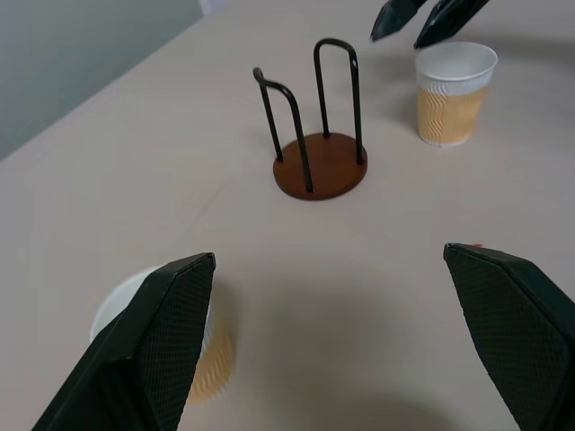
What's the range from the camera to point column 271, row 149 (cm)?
40.6
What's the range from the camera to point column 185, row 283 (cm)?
8.1
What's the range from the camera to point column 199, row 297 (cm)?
9.0
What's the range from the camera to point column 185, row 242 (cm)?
34.8
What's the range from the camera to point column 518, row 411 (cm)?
7.2
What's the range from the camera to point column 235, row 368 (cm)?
26.2
